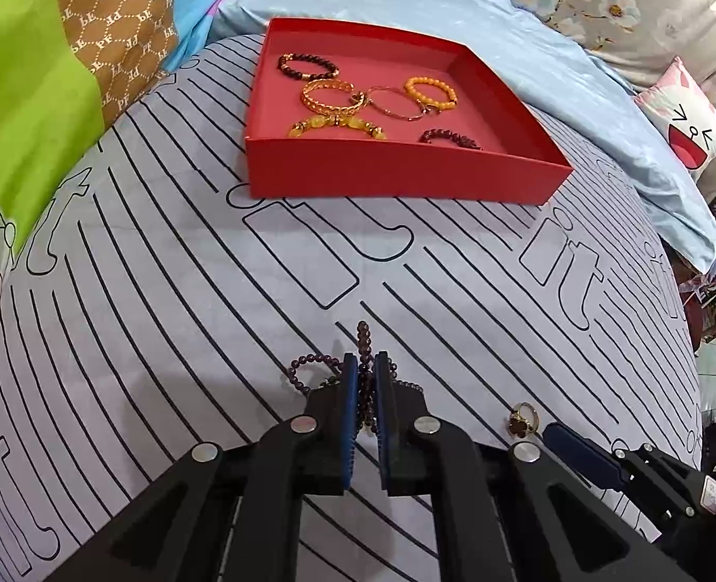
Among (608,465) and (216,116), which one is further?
(216,116)

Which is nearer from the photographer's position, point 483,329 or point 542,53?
point 483,329

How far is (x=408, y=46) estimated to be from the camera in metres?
0.302

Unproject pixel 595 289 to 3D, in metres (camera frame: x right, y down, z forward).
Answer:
(0.200, 0.001, 0.220)

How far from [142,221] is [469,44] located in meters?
0.477

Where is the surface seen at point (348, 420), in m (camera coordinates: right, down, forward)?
(-0.003, 0.035, 0.083)

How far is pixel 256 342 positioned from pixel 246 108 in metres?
0.201

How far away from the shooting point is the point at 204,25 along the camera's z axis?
28.5 cm

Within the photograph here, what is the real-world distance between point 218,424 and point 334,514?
0.069 m

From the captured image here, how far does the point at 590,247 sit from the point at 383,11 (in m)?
0.428

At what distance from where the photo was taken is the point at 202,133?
210 millimetres

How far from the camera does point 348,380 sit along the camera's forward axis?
0.101 metres

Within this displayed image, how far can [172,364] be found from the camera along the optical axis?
14.0 centimetres

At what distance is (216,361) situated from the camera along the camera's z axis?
0.147 meters

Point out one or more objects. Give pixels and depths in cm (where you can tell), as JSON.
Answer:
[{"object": "striped sheet", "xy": [565, 267], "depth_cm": 22.2}, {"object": "cartoon blanket", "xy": [8, 94]}]

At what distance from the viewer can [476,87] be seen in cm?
30.0

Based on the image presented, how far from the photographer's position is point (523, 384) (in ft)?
0.566

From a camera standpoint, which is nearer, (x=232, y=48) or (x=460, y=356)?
(x=460, y=356)
